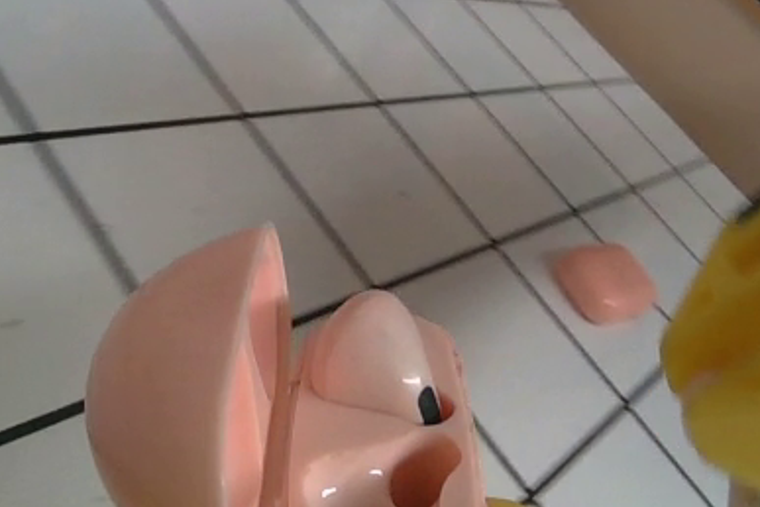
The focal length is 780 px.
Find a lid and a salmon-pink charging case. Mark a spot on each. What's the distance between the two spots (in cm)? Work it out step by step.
Lid: at (189, 368), depth ≈ 7.0 cm
Salmon-pink charging case: at (342, 460), depth ≈ 7.9 cm
Gap across the image ≈ 1.7 cm
Depth gap = 7.9 − 7.0 = 0.9 cm
Straight-line distance = √(gap across the image² + depth gap²) = √(1.7² + 0.9²) = 1.9 cm
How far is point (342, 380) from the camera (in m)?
0.086
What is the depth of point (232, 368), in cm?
7.0
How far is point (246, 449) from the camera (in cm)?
7.0
